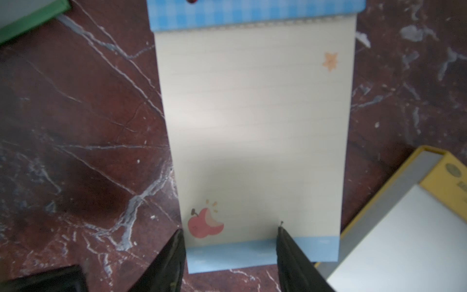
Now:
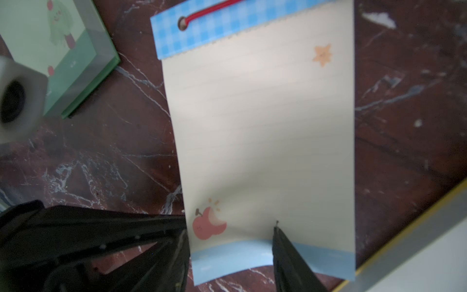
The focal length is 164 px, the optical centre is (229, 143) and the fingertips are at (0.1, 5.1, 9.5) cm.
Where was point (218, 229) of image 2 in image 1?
[214, 230]
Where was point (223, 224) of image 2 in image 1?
[220, 225]
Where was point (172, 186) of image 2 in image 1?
[139, 187]
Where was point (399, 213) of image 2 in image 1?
[359, 196]
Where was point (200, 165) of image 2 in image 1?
[195, 164]
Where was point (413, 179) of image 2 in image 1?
[370, 168]
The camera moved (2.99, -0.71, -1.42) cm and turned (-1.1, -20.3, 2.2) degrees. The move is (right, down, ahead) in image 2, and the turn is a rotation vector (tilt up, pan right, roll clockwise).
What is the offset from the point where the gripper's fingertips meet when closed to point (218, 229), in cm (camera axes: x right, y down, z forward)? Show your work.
In image 1: (214, 230)
Lens distortion: small
Corrected for the turn = (214, 230) rotated by (1.1, 20.3, -2.2) degrees = (276, 228)
Parallax in x = 276 − 218 = 58 px
Pixels from centre = 276 − 229 = 47 px
Depth = (focal length × move right − pixels from centre × move ahead) ÷ parallax = (164 × 2.99 − 47 × (-1.42)) ÷ 58 = (490.36 − (-66.74)) ÷ 58 = 557.1 ÷ 58 = 9.6 cm
Right of the camera ≈ -0.7 cm
Down from the camera ≈ 4.7 cm
From the fingertips = (right, down, depth) − fingertips = (-0.7, 4.7, 9.6) − (0.1, 5.1, 9.5) = (-0.8, -0.4, 0.1) cm
Between the fingers? yes
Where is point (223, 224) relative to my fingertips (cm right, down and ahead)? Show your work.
In image 1: (220, 225)
Lens distortion: small
Corrected for the turn = (220, 225) rotated by (1.1, 20.3, -2.2) degrees = (283, 224)
Parallax in x = 283 − 223 = 60 px
Pixels from centre = 283 − 229 = 54 px
Depth = (focal length × move right − pixels from centre × move ahead) ÷ parallax = (164 × 2.99 − 54 × (-1.42)) ÷ 60 = (490.36 − (-76.68)) ÷ 60 = 567.04 ÷ 60 = 9.5 cm
Right of the camera ≈ -0.3 cm
Down from the camera ≈ 4.3 cm
From the fingertips = (right, down, depth) − fingertips = (-0.3, 4.3, 9.5) − (0.1, 5.1, 9.5) = (-0.4, -0.8, 0.0) cm
Between the fingers? yes
